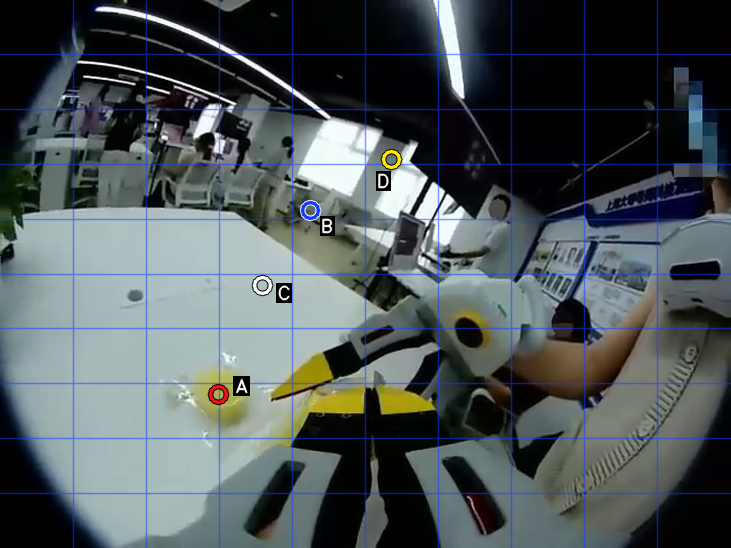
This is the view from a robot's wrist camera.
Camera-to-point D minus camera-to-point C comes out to 4233 mm.
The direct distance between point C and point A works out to 421 mm.
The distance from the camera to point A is 253 mm.
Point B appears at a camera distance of 4658 mm.
